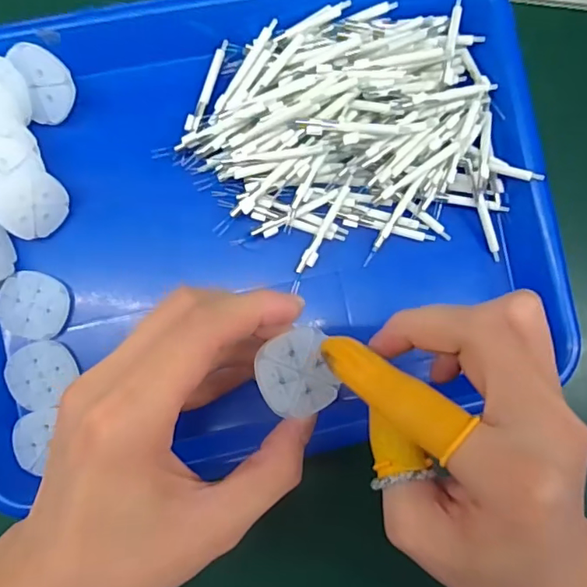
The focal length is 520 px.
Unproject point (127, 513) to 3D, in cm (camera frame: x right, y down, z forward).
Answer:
(-5.7, 7.5, 17.1)

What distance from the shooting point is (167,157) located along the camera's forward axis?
294mm

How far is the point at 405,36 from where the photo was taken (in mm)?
299

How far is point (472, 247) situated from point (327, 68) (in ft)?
0.42

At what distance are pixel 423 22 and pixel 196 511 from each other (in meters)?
0.28

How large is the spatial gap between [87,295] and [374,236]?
6.49 inches

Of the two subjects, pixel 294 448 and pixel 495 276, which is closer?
pixel 294 448

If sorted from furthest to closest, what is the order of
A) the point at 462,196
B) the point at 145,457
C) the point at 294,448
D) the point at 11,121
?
the point at 462,196 > the point at 11,121 > the point at 294,448 > the point at 145,457

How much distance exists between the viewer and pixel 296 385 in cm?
21.1

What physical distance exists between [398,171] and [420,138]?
2.1 cm

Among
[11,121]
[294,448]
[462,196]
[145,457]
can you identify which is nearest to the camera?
[145,457]

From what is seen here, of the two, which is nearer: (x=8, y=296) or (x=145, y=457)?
(x=145, y=457)

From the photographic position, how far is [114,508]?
16.9 cm

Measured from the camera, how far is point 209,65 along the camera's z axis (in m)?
0.30

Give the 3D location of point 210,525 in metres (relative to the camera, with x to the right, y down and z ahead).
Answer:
(-0.031, 0.088, 0.189)

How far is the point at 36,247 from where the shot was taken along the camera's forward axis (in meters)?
0.29

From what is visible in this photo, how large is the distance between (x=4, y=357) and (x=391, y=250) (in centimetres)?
22.2

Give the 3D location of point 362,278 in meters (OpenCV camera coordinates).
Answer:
(0.041, -0.008, 0.306)

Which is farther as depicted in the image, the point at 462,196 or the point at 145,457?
the point at 462,196

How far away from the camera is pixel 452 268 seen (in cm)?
31.6

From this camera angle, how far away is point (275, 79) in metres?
0.29

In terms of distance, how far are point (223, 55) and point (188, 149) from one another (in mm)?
57

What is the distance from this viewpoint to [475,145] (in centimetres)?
30.1
